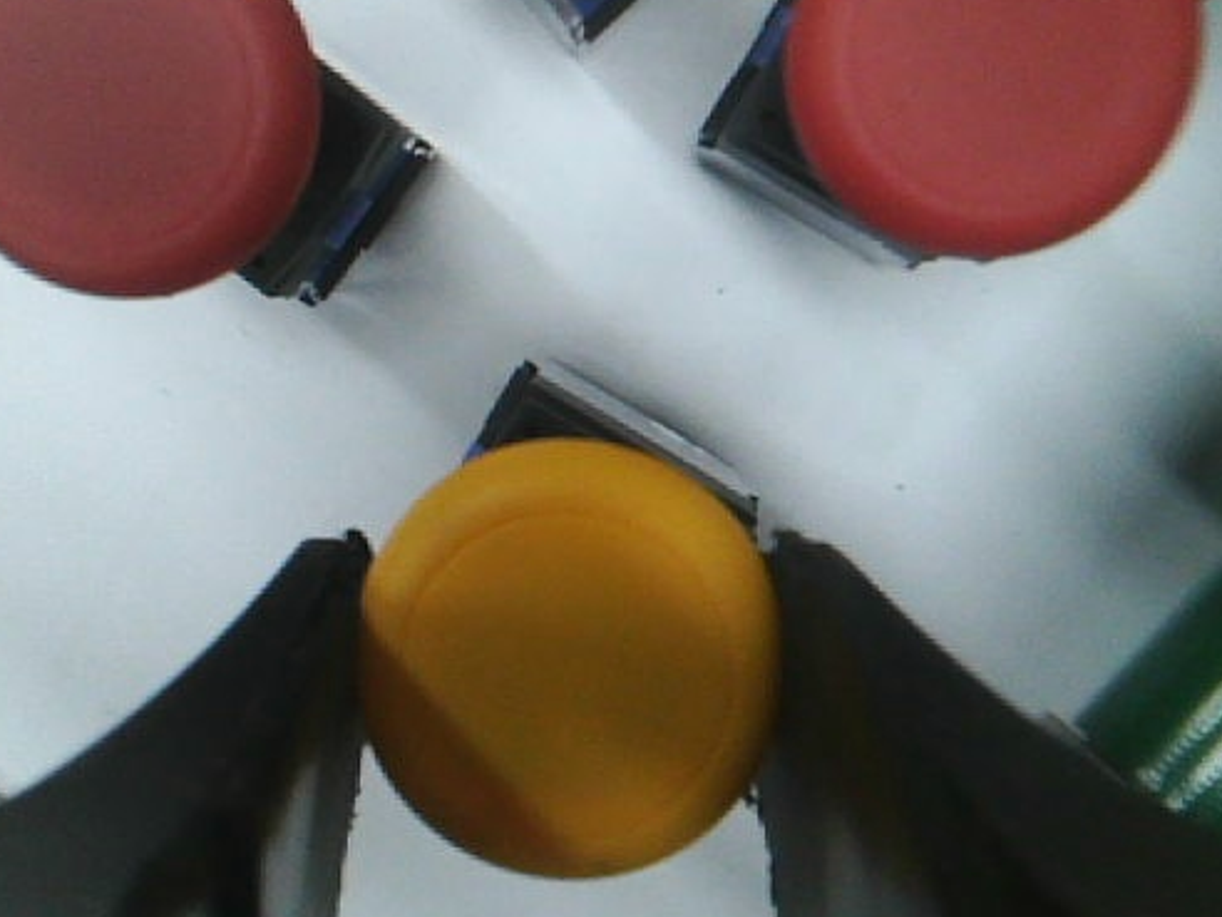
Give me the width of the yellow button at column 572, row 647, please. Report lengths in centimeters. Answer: 3.8 cm.
